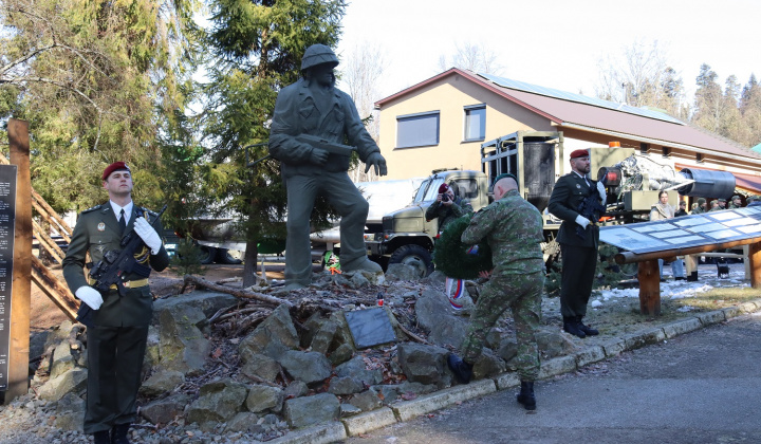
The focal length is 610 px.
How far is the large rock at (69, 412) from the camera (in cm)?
461.7
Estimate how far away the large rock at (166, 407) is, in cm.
452.7
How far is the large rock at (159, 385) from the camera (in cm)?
488.3
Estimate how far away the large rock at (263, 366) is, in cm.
498.0
